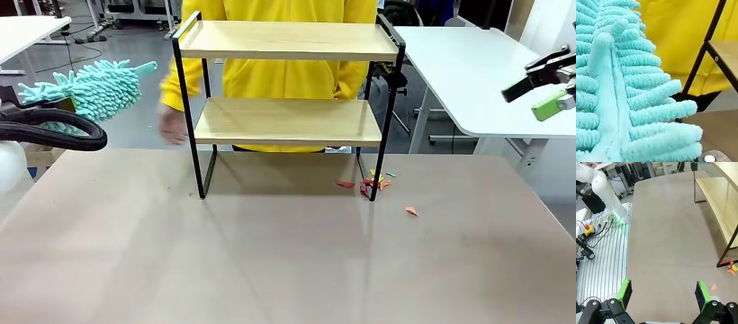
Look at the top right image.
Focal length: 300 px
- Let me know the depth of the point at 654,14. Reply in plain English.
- From the viewpoint of this photo, the point at 654,14 is 61.6 cm away.
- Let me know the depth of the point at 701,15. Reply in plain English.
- From the viewpoint of this photo, the point at 701,15 is 61.1 cm away.
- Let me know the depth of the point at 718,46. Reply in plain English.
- From the viewpoint of this photo, the point at 718,46 is 43.3 cm away.
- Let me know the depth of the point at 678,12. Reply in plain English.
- From the viewpoint of this photo, the point at 678,12 is 60.6 cm away.
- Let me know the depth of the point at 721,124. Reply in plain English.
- From the viewpoint of this photo, the point at 721,124 is 55.4 cm away.
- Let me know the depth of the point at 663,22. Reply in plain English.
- From the viewpoint of this photo, the point at 663,22 is 62.0 cm away.
